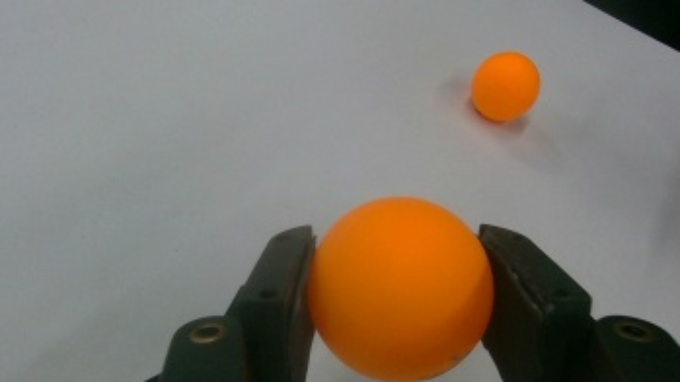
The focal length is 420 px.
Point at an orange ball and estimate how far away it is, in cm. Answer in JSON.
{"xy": [402, 273], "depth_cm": 6.9}
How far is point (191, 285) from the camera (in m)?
0.167
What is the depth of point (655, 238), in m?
0.242
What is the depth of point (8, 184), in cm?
17.3
